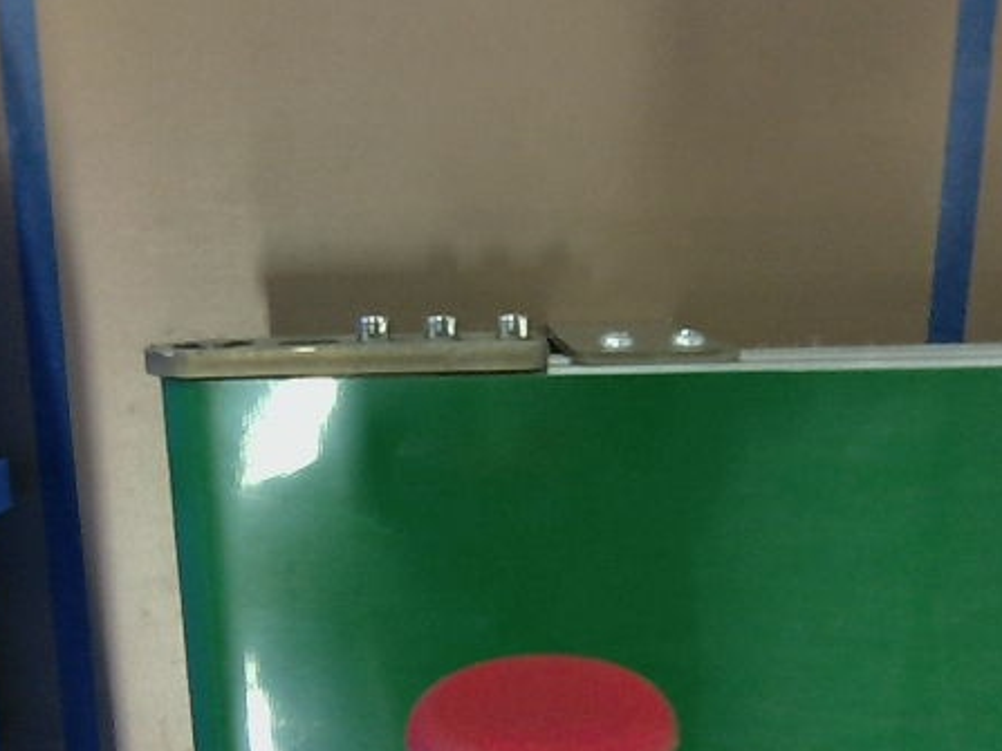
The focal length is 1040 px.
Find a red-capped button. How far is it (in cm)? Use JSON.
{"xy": [548, 736], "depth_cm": 13.6}
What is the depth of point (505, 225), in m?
0.270
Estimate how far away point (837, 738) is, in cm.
22.8
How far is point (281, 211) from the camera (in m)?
0.269
